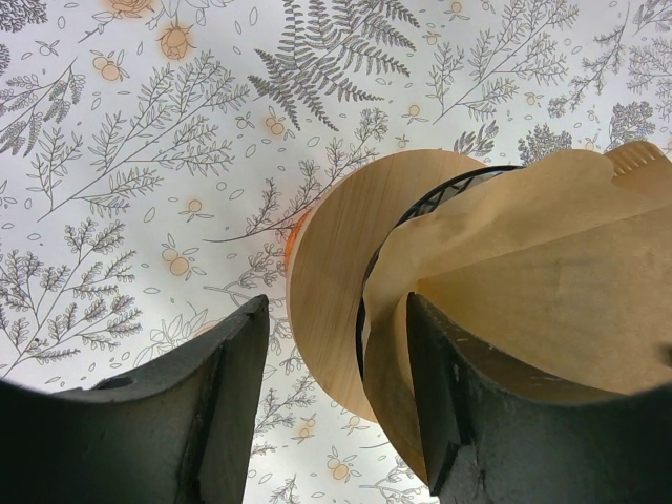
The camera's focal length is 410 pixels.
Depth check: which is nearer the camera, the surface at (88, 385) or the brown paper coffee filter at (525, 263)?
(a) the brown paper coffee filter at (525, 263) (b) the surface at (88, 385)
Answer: a
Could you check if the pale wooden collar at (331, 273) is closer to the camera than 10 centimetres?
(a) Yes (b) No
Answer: b
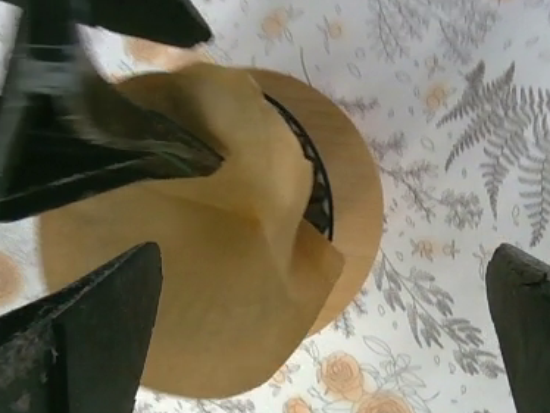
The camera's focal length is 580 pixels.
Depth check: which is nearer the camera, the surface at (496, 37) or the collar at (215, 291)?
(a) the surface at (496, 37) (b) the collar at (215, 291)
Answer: b
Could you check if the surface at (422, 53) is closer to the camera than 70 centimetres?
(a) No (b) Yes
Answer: b
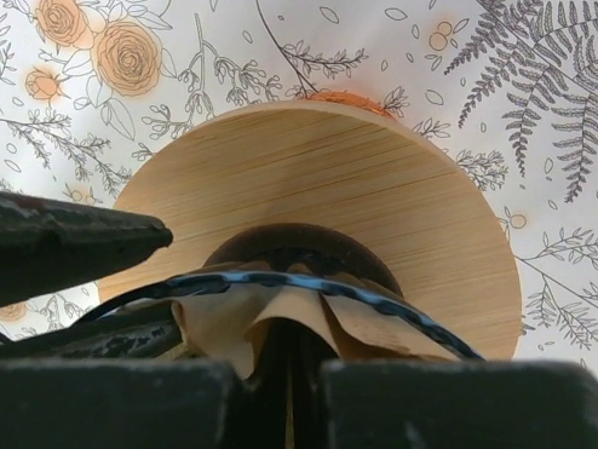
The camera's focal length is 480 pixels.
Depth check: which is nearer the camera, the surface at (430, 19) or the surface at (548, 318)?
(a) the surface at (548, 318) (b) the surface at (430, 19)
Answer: b
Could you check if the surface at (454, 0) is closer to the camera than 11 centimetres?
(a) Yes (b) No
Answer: b
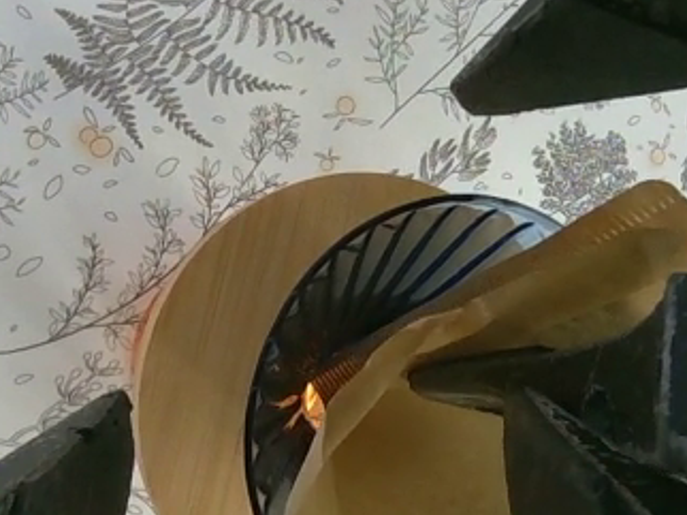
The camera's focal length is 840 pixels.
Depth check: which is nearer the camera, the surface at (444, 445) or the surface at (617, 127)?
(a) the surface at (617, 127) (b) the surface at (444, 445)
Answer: b
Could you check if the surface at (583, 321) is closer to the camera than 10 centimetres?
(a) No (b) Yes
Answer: a
